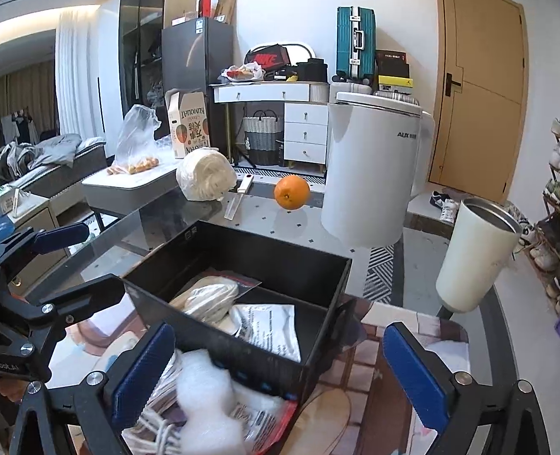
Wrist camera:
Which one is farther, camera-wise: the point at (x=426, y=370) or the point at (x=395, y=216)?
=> The point at (x=395, y=216)
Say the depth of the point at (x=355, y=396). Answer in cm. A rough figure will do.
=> About 17 centimeters
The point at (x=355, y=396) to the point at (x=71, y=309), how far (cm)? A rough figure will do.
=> About 22 centimeters
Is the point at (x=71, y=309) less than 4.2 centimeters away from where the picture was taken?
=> No
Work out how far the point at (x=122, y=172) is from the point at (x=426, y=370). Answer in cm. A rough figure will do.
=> About 132 centimeters
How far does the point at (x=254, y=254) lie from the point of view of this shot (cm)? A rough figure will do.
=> About 27 centimeters
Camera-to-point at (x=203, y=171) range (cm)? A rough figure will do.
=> About 48 centimeters
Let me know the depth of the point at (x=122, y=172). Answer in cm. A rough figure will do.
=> About 105 centimeters
